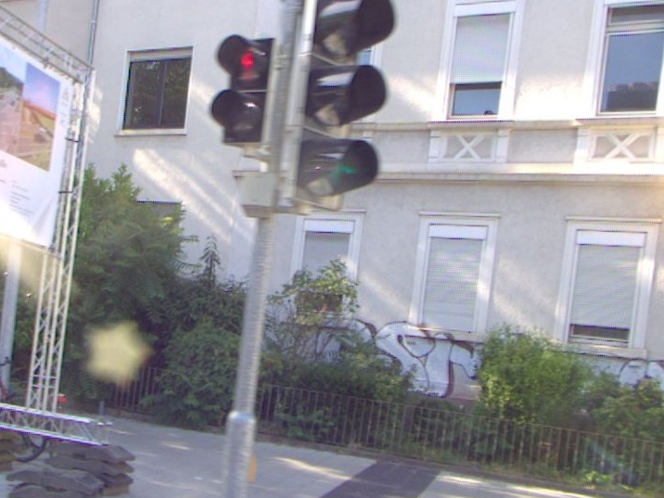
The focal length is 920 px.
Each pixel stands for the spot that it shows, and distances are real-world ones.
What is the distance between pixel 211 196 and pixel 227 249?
1183 millimetres

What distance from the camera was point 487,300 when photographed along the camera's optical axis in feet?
54.3

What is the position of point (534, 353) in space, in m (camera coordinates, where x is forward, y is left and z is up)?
(14.73, -3.15, -1.61)

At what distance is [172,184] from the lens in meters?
19.6

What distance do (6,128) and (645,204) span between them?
11.3 metres

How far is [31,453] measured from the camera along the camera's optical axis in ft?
33.1

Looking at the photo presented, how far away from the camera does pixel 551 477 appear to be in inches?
526

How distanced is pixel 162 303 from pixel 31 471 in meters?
6.45

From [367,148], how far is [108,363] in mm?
10343

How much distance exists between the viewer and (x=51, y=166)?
829 cm

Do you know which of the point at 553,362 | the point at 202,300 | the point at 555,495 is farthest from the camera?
the point at 202,300

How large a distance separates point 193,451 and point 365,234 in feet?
22.7

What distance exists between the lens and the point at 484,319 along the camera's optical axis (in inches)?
650

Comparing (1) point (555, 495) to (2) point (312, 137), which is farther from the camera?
(1) point (555, 495)

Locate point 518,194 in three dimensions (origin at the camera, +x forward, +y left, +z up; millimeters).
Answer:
(16646, -3196, 870)

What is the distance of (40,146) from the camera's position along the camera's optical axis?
8129mm

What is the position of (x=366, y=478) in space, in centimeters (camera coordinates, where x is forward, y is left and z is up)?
(1145, -44, -279)

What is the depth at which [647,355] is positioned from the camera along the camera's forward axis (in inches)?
604

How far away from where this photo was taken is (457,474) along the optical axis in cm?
1314

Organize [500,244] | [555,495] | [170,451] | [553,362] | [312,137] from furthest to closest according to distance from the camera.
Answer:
[500,244], [553,362], [555,495], [170,451], [312,137]

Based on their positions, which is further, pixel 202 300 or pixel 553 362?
pixel 202 300

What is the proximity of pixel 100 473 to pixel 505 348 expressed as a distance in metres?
8.47

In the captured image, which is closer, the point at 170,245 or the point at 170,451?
the point at 170,451
